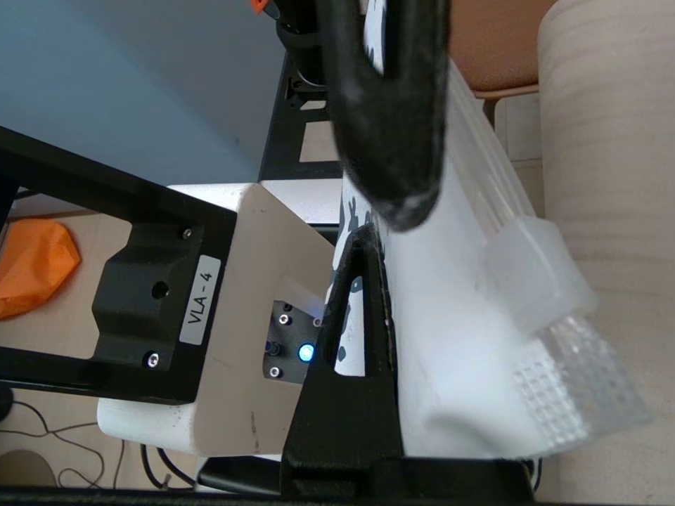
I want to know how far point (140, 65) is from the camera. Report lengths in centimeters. 85.2 cm.
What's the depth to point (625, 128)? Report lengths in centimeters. 23.6 cm.
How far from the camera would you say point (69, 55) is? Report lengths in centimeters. 84.9 cm.
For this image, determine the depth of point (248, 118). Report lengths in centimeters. 110.3 cm.
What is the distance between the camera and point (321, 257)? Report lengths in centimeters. 32.2 cm.
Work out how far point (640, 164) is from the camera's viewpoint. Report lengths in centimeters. 22.7 cm.
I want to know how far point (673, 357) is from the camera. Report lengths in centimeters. 19.5 cm.
